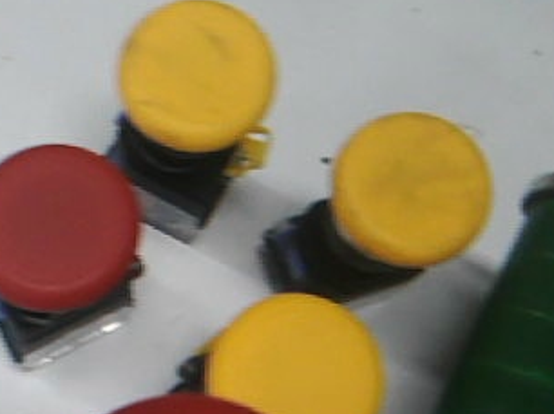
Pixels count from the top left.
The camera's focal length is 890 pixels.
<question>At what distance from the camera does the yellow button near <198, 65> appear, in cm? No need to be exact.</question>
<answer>21</answer>
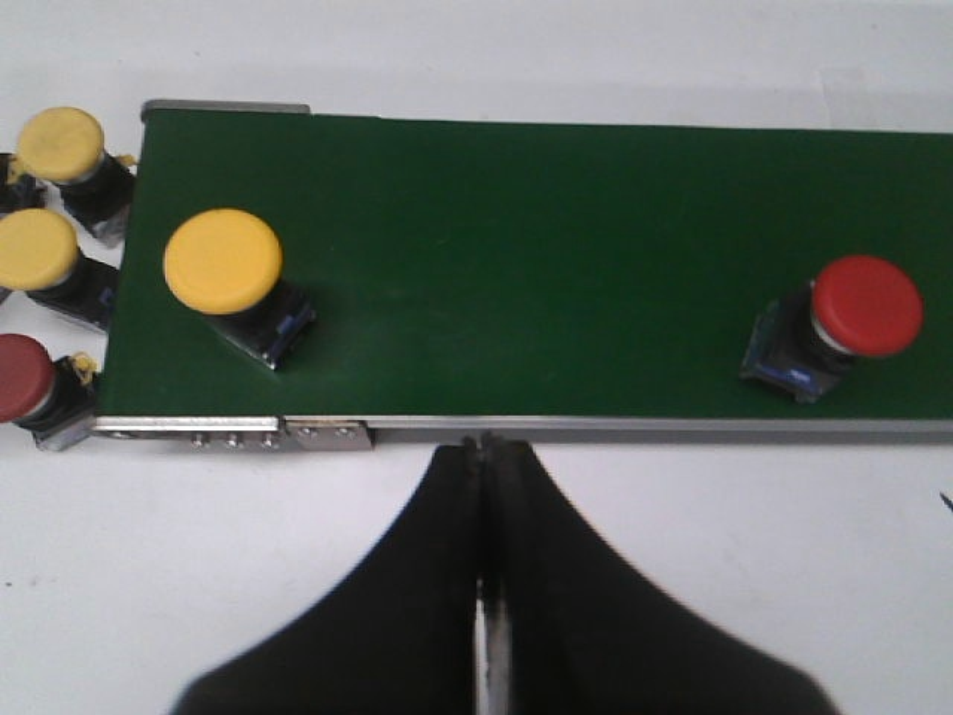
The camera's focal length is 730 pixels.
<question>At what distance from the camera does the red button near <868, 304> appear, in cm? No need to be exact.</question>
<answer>27</answer>
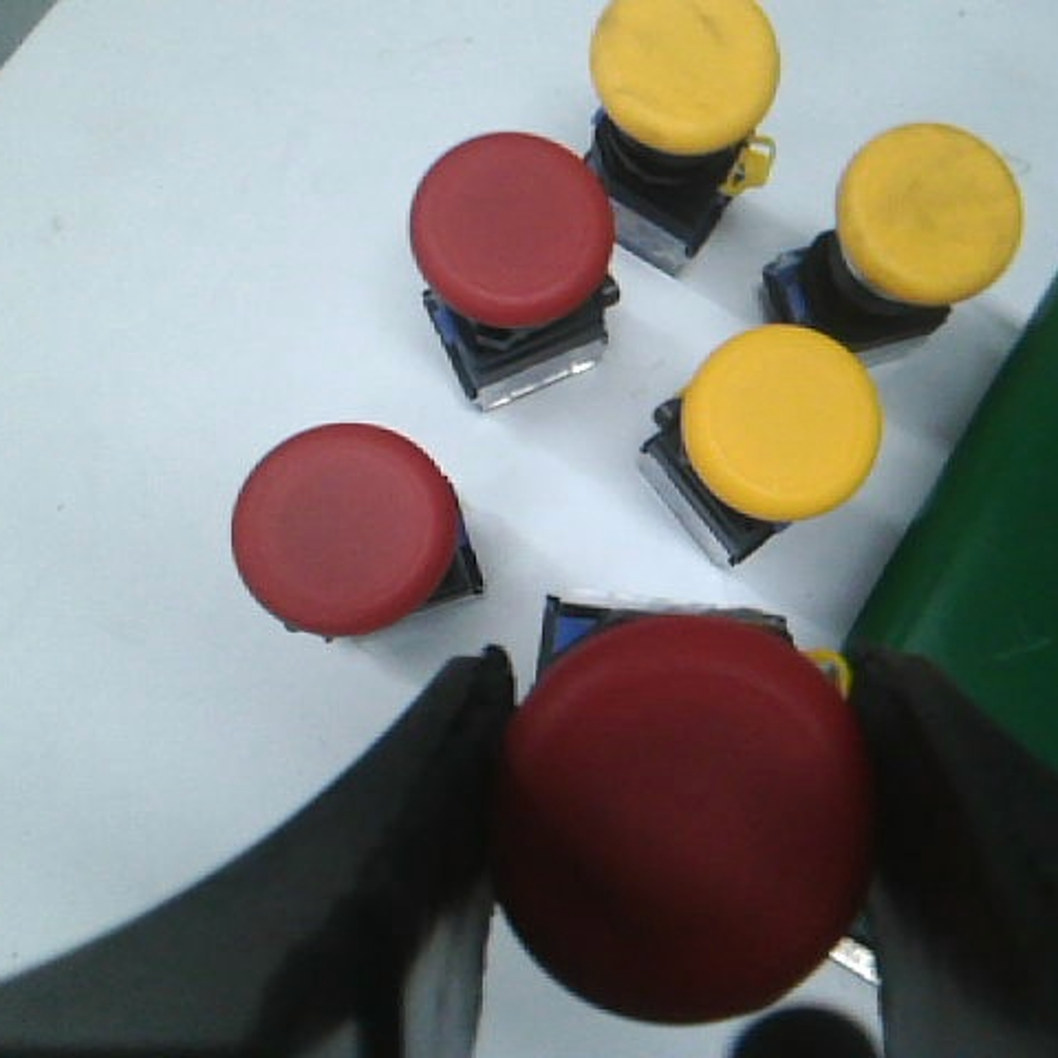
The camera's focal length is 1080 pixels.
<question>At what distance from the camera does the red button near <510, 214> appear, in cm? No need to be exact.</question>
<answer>20</answer>
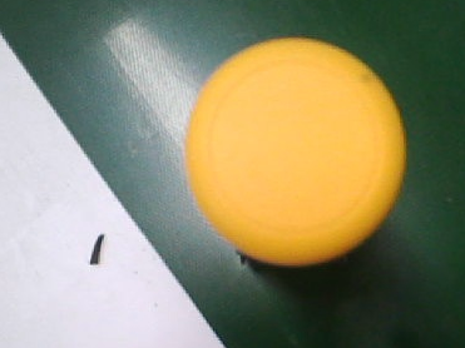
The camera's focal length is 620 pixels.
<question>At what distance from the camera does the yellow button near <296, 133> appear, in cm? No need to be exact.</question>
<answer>8</answer>
